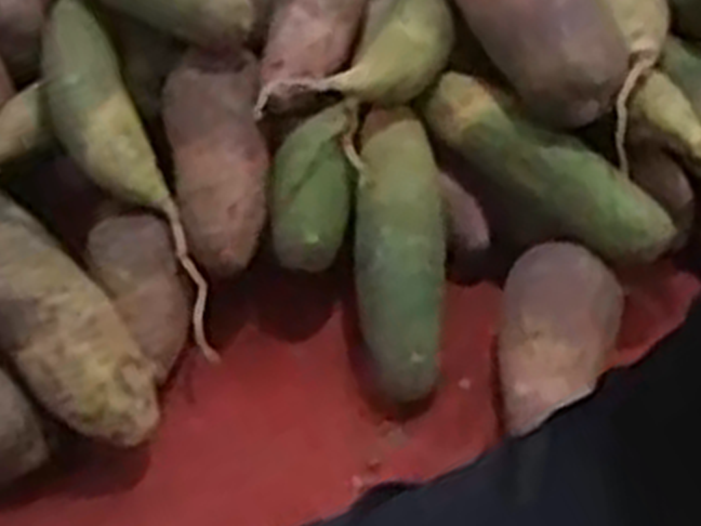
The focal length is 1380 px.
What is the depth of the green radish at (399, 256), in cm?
89.1
